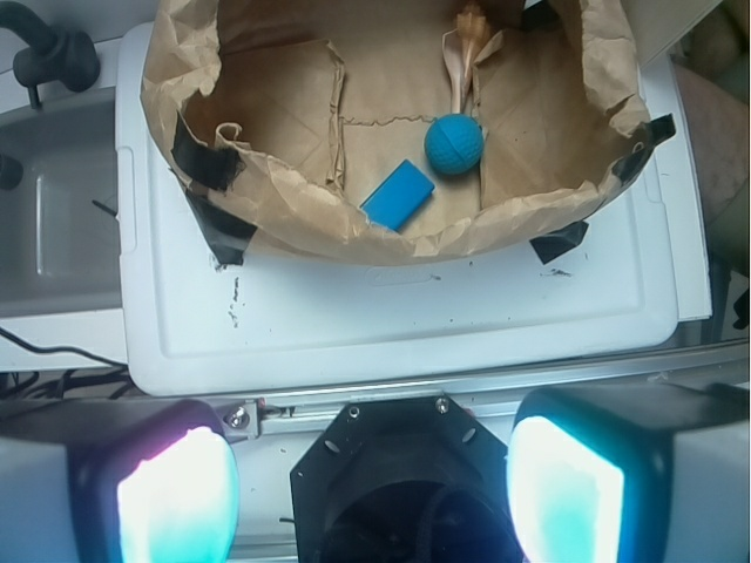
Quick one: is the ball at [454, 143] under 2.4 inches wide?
yep
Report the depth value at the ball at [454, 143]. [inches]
9.9 inches
